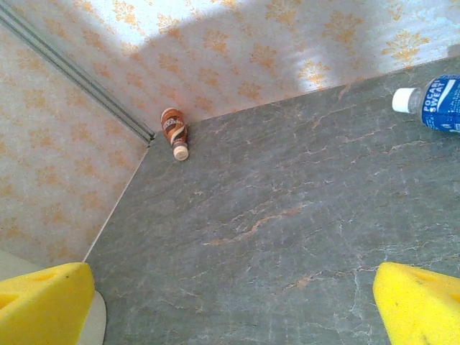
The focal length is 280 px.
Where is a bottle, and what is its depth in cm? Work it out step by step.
Location: (173, 123)
Endpoints: (166, 137), (186, 131)
Apparent size = √((186 − 166)² + (137 − 131)²) = 21 px
Physical size ≈ 5.2 cm
Depth = focal length × physical size ÷ apparent size = 280 × 5.2 ÷ 21 = 69.3 cm
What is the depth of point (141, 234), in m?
0.585
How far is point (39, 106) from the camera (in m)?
0.685
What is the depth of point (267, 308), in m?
0.341
